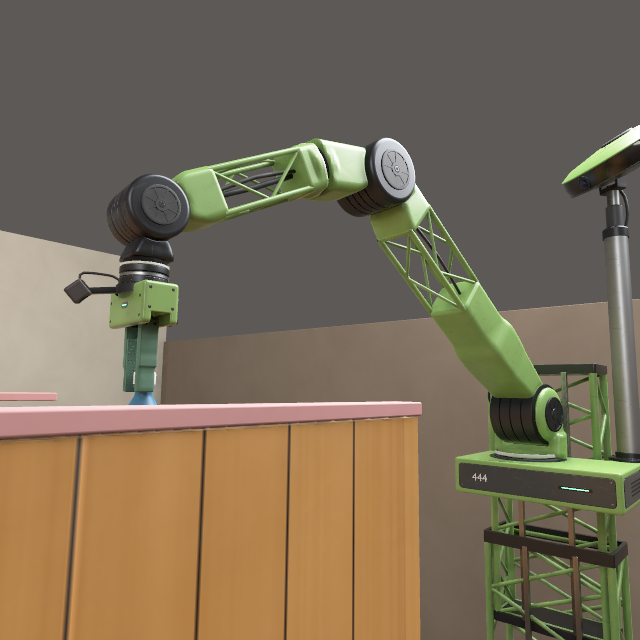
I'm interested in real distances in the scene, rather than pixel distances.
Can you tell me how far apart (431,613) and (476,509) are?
53.9cm

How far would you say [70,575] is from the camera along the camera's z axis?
0.878 ft

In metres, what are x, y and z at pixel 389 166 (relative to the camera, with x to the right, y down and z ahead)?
(0.126, -0.277, 0.941)

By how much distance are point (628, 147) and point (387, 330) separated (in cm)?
159.9

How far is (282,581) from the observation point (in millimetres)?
378

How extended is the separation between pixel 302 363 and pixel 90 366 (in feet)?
5.161

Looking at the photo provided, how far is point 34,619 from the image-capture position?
9.98 inches

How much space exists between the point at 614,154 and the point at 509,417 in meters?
0.658

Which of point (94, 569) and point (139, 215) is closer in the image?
point (94, 569)

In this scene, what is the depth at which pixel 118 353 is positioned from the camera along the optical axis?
3.746m

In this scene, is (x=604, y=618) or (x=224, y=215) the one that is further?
(x=604, y=618)

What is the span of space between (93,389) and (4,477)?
364.8 centimetres

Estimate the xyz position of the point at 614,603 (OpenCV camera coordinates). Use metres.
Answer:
(0.667, 0.642, 1.180)

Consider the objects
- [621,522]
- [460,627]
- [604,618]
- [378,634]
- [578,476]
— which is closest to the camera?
[378,634]

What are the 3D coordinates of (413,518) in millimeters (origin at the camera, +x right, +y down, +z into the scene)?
(93, 197, 516)

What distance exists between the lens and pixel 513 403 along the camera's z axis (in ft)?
4.011

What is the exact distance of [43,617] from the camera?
257 millimetres

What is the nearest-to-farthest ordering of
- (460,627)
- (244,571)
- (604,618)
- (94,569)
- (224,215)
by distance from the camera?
(94,569)
(244,571)
(224,215)
(604,618)
(460,627)

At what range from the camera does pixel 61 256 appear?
349.5 centimetres

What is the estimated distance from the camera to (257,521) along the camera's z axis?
36.5 centimetres

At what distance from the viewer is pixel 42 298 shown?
133.16 inches

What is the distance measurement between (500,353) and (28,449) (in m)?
1.017

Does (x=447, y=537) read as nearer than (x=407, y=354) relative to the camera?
Yes
